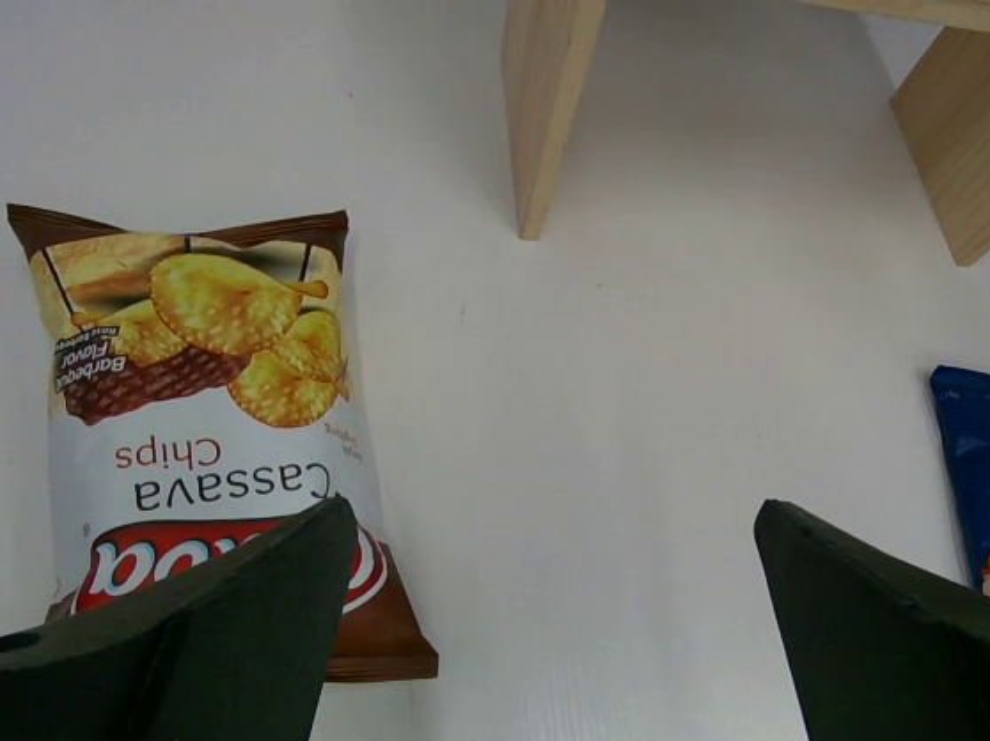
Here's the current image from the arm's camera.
How far left or right of the fingertips is the bag at x=203, y=417? [cm] Count right as positive.
Answer:
-17.0
Please estimate how far the bag at x=203, y=417 lies ahead of the gripper tips along its pointing axis. [cm]
Answer:
12.9
